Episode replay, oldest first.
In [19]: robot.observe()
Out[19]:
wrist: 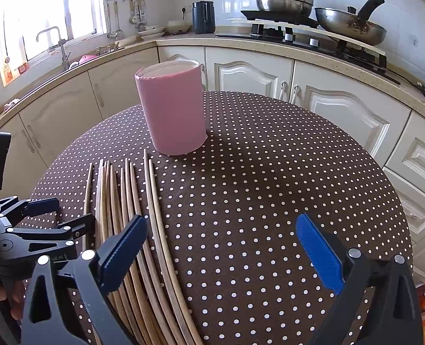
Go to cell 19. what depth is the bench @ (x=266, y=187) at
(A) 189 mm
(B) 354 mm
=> A
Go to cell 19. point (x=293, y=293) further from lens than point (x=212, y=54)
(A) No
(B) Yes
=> A
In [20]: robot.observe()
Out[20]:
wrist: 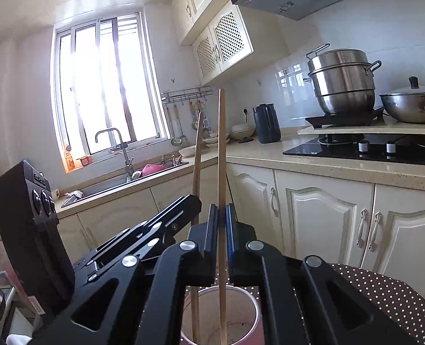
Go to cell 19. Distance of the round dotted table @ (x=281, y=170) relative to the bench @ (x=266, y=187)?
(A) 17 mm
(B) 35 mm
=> B
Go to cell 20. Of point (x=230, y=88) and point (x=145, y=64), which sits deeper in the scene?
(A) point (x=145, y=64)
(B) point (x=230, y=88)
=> B
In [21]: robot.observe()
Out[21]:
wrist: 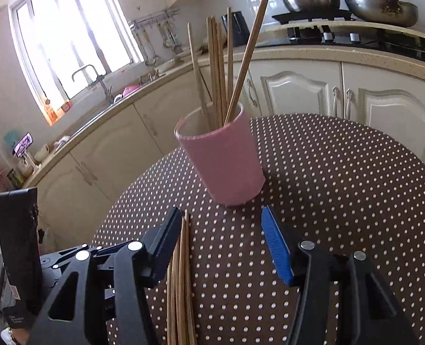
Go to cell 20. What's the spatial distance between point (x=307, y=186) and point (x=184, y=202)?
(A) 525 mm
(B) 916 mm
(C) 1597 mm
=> A
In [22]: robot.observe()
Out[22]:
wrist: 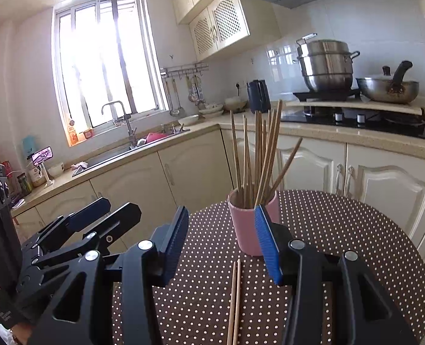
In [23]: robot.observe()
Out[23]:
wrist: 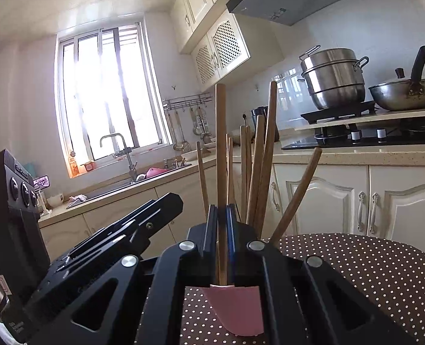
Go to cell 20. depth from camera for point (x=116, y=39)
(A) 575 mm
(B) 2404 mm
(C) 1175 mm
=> C
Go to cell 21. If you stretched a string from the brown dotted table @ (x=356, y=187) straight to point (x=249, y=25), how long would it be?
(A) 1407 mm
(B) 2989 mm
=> A
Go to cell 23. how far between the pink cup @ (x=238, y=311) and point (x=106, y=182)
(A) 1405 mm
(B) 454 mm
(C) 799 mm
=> A
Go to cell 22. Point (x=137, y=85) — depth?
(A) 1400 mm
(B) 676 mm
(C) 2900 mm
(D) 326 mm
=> A
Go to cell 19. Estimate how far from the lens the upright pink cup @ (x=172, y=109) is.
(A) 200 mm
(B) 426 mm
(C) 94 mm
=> A
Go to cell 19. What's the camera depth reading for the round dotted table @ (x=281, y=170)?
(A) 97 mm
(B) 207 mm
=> B
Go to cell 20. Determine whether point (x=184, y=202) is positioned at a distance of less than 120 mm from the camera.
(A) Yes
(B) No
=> B
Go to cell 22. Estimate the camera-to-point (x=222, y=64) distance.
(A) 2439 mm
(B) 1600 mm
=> B
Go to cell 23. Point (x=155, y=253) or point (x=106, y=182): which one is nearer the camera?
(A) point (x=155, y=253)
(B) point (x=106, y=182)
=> A
